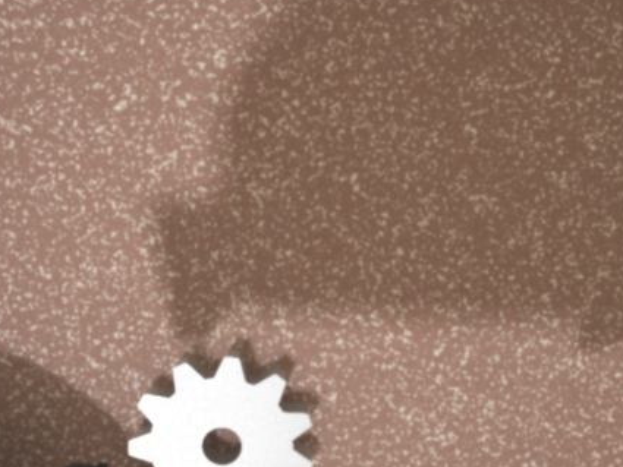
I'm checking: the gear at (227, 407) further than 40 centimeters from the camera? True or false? false
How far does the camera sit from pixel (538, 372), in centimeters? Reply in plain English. The camera is 17 centimeters from pixel (538, 372).
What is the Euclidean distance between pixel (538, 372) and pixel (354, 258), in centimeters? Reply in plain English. Around 6 centimeters.
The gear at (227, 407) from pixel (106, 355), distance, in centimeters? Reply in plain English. Around 4 centimeters, point to point.
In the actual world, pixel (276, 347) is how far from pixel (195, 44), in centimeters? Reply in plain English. Straight line: 9 centimeters.
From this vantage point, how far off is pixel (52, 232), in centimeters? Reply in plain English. Depth: 16 centimeters.
